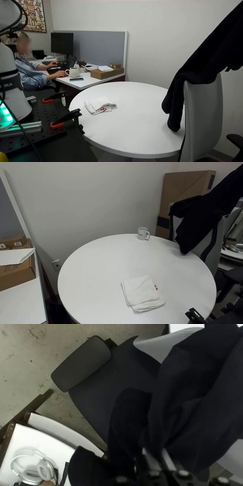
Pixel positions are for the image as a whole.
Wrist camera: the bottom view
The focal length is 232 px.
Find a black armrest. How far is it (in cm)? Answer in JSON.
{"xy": [81, 363], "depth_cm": 79.3}
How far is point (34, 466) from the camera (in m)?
1.117
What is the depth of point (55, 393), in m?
1.576
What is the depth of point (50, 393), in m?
1.458
